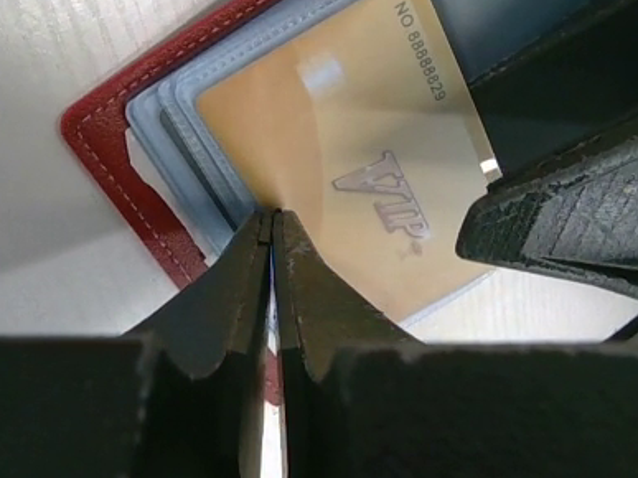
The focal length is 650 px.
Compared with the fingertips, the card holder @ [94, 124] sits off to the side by 3.6 centimeters left.
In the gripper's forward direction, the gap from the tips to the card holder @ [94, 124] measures 0.7 centimeters.
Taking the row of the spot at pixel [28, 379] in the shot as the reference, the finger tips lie above it.
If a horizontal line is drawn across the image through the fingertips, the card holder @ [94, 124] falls above it.
